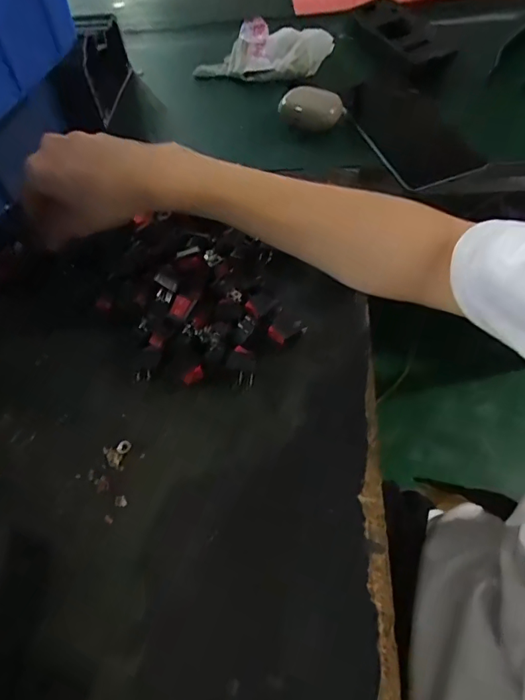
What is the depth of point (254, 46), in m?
0.515
